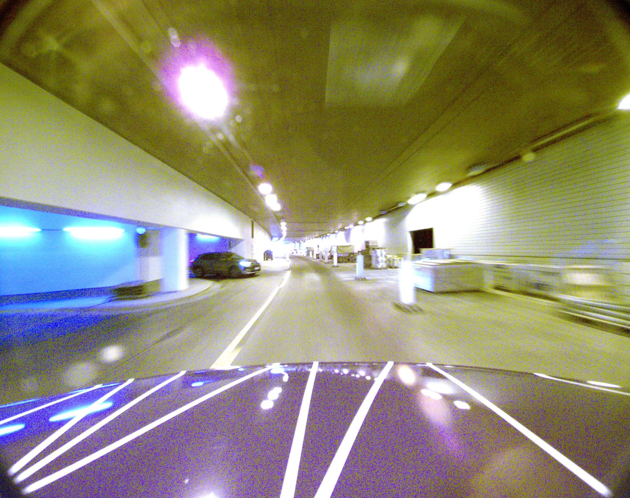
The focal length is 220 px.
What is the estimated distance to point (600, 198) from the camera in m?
5.37

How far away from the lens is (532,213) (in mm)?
6947

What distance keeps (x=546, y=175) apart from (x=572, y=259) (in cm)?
253

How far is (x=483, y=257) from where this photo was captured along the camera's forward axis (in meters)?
8.85

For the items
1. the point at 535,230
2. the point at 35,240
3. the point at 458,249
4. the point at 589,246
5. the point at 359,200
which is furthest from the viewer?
the point at 359,200

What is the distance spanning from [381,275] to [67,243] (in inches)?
527

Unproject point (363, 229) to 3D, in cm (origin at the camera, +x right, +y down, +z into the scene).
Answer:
(540, -245, 2499)

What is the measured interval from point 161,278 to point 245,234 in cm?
1009

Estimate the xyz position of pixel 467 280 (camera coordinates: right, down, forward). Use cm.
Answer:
(465, 88, 679)

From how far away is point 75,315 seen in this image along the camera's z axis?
20.2 feet

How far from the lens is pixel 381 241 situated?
20051mm

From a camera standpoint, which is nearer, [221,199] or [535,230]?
[535,230]

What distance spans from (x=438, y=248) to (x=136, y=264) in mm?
13585

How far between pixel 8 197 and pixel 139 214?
8.82ft

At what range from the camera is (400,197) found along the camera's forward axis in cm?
1258

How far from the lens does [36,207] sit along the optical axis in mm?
3753

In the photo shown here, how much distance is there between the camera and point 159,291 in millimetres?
8944

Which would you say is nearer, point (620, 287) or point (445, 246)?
point (620, 287)

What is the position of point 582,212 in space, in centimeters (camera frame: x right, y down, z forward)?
(685, -99, 569)

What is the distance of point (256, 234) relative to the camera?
75.2ft

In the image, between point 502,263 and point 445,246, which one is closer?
point 502,263

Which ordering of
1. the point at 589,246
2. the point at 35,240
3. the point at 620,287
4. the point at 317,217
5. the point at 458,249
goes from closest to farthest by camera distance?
1. the point at 620,287
2. the point at 589,246
3. the point at 35,240
4. the point at 458,249
5. the point at 317,217

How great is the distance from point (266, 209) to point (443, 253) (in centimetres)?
1107
